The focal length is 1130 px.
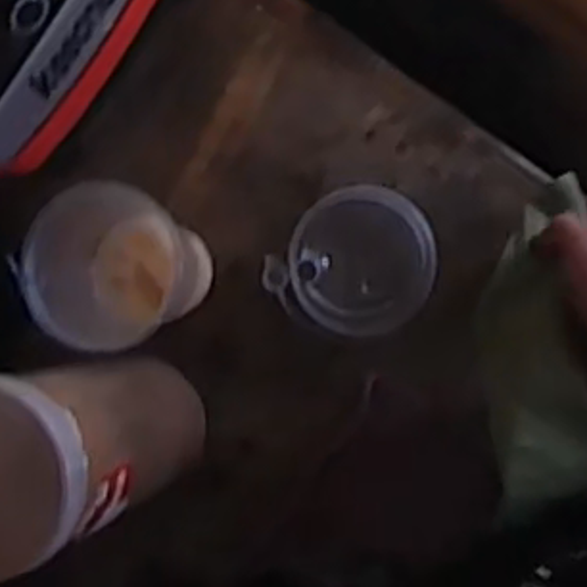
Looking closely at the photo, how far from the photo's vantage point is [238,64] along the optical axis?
0.697m

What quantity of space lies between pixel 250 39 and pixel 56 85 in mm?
131

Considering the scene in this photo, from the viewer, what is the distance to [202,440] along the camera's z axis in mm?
687

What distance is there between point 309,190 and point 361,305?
77mm

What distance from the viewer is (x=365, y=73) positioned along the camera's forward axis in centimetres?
67.9

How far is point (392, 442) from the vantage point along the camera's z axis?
0.669 m

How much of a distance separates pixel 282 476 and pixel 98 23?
0.280 metres

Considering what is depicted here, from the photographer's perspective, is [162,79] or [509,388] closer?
[509,388]

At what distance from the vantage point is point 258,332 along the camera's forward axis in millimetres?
685

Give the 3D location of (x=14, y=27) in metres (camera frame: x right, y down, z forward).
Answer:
(-0.141, -0.135, 0.583)

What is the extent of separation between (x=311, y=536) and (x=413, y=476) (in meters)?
0.069

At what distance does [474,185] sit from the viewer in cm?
66.7

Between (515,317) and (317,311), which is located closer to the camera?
(515,317)

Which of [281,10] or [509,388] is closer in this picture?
[509,388]

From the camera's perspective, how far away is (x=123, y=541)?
71.5 centimetres

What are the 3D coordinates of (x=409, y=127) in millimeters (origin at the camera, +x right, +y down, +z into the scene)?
(69, -99, 667)

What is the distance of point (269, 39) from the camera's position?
2.272 feet

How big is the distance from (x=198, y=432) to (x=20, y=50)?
0.240 m

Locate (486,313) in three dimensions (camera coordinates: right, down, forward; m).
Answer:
(0.105, 0.011, 0.607)

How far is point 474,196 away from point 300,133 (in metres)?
0.112

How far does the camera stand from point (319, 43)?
2.240ft
